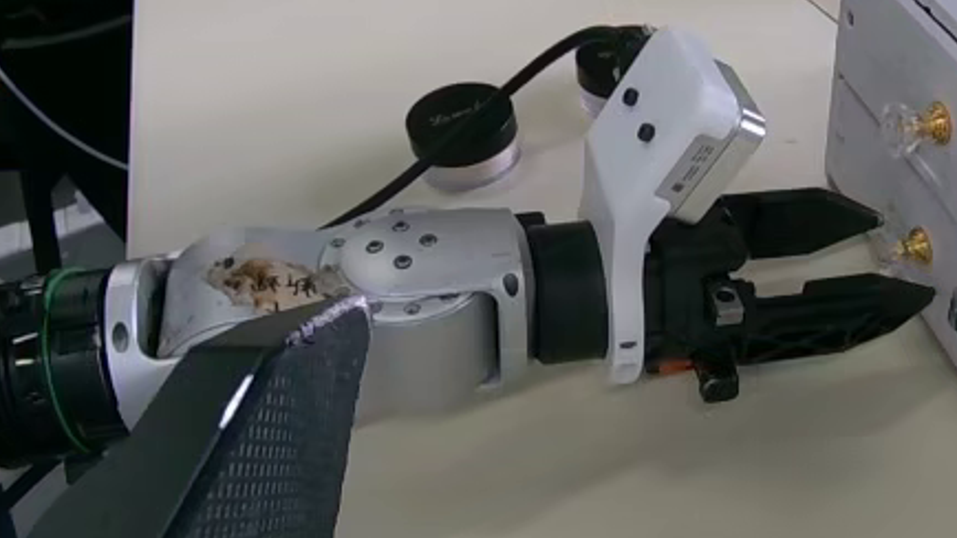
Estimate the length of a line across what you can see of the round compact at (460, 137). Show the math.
Physical span: about 4.9 cm
Endpoints: (414, 149), (516, 123)
Span in pixels = sqrt((516 - 414)^2 + (149 - 123)^2) = 105 px
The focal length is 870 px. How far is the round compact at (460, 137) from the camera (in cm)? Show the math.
Depth = focal length * physical span / span in pixels = 870 * 4.9 / 105 = 40.6 cm
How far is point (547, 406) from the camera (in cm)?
31.1
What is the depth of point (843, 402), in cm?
30.0
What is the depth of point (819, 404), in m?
0.300
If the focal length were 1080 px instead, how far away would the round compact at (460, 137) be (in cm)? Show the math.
Depth = focal length * physical span / span in pixels = 1080 * 4.9 / 105 = 50.4 cm
